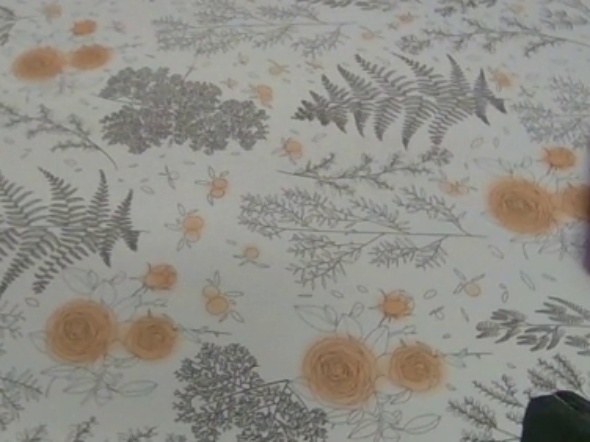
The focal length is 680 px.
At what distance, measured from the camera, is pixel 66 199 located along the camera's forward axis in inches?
17.01

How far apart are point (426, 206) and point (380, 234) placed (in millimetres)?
40

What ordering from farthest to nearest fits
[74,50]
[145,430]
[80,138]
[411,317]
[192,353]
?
[74,50] → [80,138] → [411,317] → [192,353] → [145,430]

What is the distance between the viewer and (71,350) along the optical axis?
371mm

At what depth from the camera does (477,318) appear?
1.350 ft

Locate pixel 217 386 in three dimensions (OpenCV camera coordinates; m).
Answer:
(-0.043, 0.089, 0.369)

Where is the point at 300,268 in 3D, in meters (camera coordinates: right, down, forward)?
(0.002, 0.029, 0.419)

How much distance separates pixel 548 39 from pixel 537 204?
6.97 inches

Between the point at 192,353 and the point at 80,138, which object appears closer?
the point at 192,353

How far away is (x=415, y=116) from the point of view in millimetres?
506

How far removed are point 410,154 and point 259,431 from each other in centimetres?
22.1

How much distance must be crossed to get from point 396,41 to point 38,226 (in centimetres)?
31.7

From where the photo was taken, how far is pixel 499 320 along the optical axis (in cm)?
41.2

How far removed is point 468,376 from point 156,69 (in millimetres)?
309

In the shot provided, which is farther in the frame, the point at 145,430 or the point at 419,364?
the point at 419,364

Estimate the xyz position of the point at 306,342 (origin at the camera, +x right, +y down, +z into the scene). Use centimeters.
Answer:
(0.5, 6.8, 39.0)

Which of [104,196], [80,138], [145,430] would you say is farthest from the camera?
[80,138]

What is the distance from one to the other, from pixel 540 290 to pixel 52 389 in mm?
286

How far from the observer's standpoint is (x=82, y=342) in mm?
374

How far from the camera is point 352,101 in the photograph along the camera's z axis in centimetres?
51.1

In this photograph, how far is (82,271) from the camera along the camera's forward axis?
1.317ft

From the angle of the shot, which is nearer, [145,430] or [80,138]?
[145,430]

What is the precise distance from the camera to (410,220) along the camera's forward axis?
449 millimetres
